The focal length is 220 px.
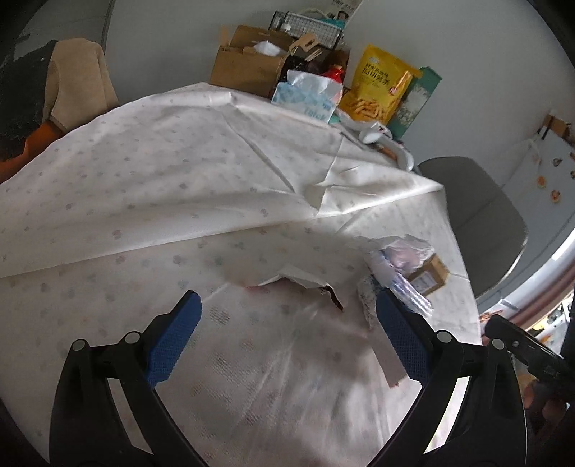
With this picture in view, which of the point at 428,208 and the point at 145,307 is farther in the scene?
the point at 428,208

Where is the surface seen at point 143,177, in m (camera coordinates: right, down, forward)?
(-0.146, -0.053, 0.185)

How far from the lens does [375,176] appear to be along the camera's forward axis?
343 millimetres

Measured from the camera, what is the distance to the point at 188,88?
1.251ft

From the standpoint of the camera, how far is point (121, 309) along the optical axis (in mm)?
109

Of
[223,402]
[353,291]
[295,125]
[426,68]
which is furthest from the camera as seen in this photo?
[426,68]

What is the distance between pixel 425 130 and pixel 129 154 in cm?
108.0

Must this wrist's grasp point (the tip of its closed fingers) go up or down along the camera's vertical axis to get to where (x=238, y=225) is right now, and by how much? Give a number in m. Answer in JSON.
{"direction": "up", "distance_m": 0.039}

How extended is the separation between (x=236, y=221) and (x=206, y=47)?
1.075 meters

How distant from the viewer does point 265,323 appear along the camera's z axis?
0.476ft

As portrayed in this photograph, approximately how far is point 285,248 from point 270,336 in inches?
3.16

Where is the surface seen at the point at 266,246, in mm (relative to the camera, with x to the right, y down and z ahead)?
(-18, 14, 189)

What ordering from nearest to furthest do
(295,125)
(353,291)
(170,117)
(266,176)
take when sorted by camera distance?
1. (353,291)
2. (266,176)
3. (170,117)
4. (295,125)

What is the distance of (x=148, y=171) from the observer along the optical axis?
0.636 ft

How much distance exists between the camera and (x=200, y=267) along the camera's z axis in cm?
15.4

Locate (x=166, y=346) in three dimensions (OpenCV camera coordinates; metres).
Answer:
(-0.048, 0.047, 0.070)

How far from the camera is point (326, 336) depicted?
0.502ft

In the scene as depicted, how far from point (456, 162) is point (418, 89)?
0.340m

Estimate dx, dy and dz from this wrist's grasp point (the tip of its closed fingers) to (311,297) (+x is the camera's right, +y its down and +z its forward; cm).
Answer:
(2.0, 1.9, 4.2)

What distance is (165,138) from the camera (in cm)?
24.0

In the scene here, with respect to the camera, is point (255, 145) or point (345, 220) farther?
point (255, 145)

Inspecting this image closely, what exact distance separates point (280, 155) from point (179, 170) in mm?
143

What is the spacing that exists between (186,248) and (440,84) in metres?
1.094

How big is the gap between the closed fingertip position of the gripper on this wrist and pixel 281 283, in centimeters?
4.1

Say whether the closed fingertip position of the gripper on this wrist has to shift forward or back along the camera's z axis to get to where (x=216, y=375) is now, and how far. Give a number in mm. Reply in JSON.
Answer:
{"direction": "back", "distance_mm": 21}

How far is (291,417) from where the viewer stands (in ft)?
0.342

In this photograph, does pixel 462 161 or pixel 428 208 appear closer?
pixel 428 208
